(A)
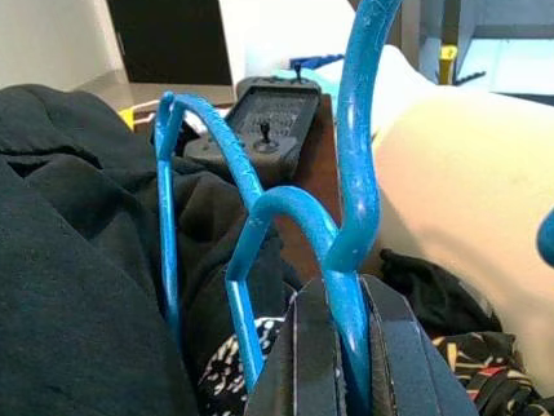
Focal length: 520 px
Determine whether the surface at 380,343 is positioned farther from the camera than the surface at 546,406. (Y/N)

N.

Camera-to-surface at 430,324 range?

573 millimetres.

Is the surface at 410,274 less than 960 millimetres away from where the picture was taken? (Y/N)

Y.

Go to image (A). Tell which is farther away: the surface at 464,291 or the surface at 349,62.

The surface at 464,291.

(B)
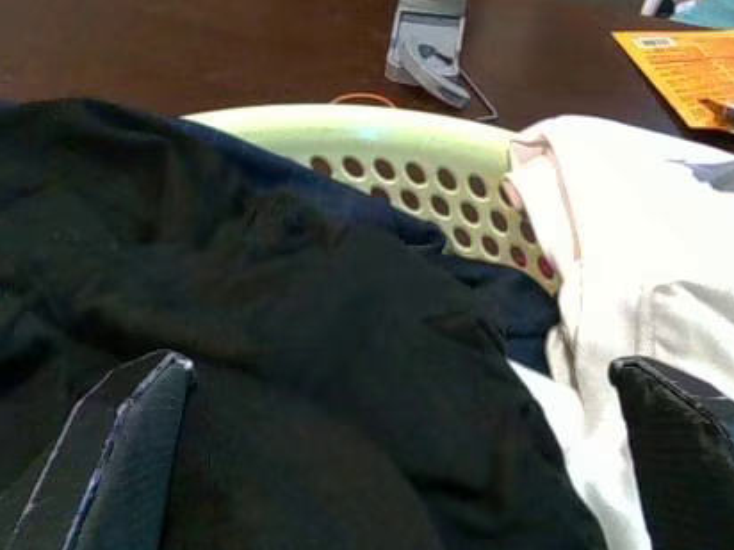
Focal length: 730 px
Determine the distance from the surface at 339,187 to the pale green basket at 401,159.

52 millimetres.

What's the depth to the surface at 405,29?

535 millimetres.

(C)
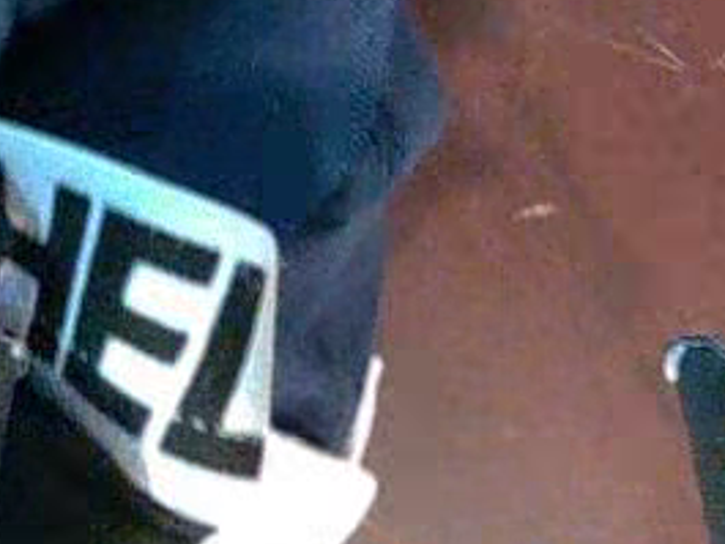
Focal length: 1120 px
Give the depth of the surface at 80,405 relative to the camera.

116 millimetres.

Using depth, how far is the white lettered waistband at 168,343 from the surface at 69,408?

14 millimetres.

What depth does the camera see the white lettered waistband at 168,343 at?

112 millimetres.

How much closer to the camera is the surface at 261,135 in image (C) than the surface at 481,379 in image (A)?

381 millimetres.

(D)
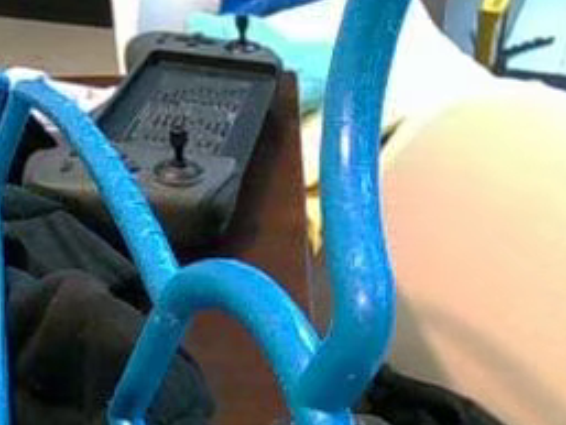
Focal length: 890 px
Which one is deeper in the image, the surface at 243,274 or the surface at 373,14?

The surface at 243,274.

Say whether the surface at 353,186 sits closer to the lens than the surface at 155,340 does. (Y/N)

Y.

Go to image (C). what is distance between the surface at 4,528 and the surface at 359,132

58 millimetres.

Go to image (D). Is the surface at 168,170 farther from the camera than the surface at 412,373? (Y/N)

N.

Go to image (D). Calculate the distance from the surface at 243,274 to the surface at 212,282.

5 millimetres.

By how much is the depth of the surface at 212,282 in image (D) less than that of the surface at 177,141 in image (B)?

98 millimetres.

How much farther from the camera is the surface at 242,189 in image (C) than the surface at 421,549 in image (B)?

22 millimetres.

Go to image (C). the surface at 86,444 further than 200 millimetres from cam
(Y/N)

N.

